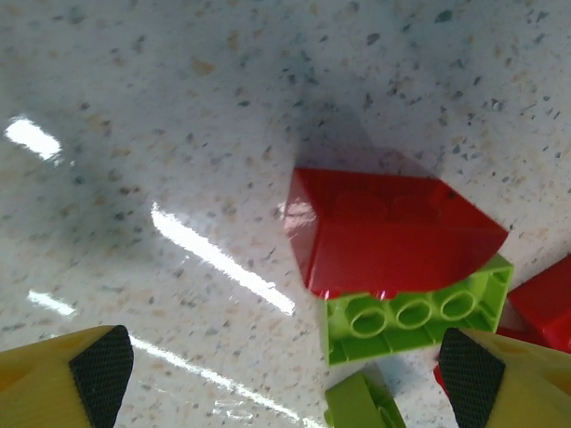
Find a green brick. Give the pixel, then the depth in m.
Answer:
(417, 311), 0.126 m

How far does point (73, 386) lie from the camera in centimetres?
6.9

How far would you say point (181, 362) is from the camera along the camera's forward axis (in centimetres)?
13.3

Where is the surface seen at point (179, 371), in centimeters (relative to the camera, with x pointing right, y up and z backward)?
(-4.0, -6.0, -13.5)

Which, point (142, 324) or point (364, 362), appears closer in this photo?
point (142, 324)

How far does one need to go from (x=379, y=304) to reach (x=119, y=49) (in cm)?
10.4

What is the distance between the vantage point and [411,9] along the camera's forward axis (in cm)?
8.8

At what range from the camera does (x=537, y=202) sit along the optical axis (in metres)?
0.12

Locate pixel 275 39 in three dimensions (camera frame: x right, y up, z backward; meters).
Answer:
(-0.002, 0.042, -0.086)

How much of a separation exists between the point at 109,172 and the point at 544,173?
13.4cm

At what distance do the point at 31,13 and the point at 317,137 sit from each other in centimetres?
7.1

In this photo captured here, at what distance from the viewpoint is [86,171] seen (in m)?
0.09

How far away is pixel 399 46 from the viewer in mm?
92

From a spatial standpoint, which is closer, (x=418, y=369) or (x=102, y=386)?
(x=102, y=386)

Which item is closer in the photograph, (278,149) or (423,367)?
(278,149)

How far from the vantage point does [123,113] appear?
0.290 feet

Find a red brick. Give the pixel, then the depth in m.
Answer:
[392,232], 0.082 m

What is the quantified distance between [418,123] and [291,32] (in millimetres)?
44

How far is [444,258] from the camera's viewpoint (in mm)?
88
